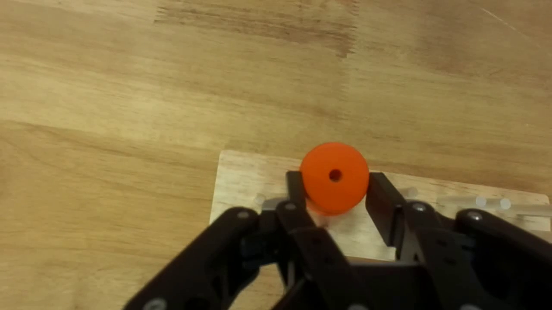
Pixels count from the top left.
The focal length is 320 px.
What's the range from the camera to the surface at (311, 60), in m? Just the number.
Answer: 0.216
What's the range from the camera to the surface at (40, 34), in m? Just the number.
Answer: 0.199
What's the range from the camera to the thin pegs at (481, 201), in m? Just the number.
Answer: 0.200
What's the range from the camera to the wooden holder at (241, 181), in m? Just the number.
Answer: 0.199
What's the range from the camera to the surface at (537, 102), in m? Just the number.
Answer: 0.230
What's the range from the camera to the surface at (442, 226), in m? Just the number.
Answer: 0.114
